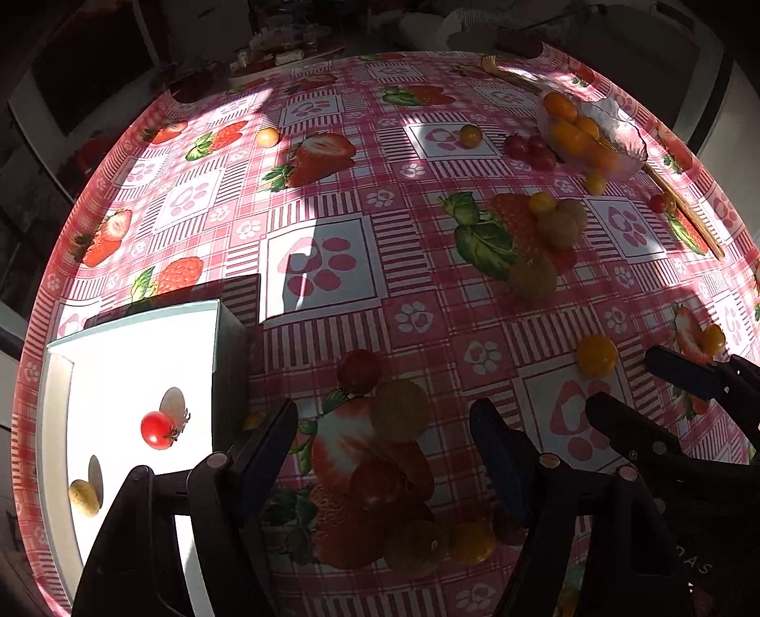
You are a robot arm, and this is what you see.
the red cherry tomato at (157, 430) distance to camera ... 11.0 centimetres.
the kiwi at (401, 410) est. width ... 2.4 centimetres.
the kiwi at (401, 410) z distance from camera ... 11.1 centimetres.
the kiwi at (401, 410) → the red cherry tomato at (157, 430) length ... 12.3 centimetres.
